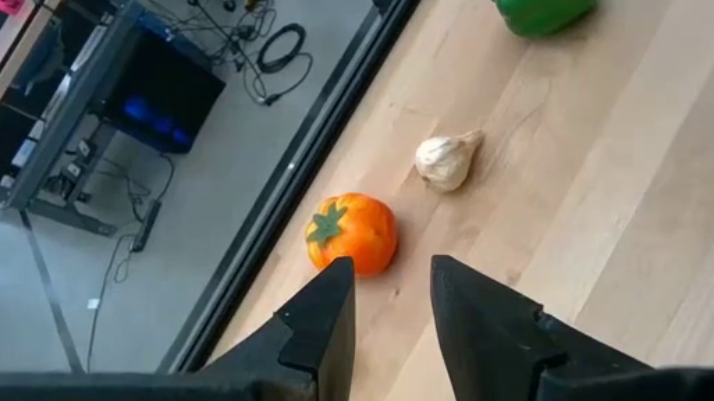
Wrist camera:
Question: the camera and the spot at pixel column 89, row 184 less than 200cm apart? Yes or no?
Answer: no

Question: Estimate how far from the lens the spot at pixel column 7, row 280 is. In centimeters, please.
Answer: ~330.6cm

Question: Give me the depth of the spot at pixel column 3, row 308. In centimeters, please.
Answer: ~314.0cm

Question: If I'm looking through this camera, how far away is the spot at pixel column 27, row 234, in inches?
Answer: ~134.1in

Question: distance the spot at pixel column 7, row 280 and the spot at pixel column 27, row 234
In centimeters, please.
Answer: ~36.2cm

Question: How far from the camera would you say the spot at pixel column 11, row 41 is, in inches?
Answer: ~83.8in

